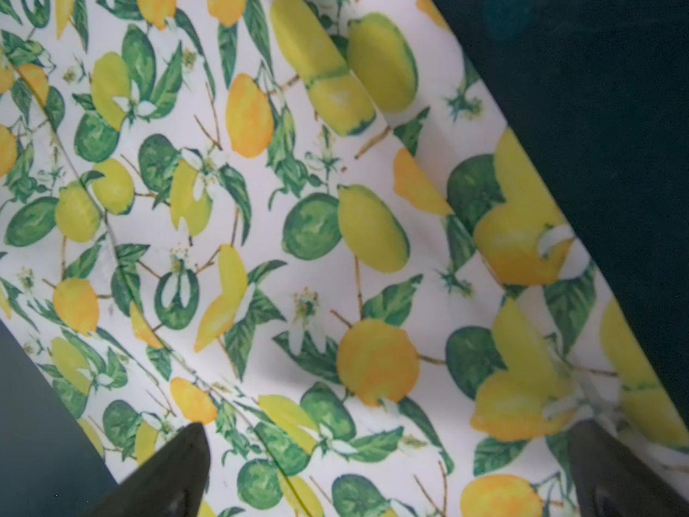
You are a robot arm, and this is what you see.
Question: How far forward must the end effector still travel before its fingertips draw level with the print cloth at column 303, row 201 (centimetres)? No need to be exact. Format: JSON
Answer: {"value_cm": 4}

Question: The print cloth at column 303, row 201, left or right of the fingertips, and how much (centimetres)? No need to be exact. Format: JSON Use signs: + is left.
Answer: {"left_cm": 2}

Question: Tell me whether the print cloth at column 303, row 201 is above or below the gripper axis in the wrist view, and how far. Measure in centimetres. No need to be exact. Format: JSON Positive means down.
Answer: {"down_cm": -5}

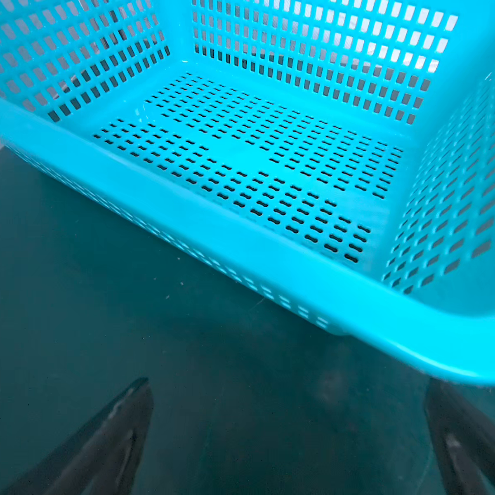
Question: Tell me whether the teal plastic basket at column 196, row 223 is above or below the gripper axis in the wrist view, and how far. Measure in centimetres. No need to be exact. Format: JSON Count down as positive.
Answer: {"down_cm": -6}

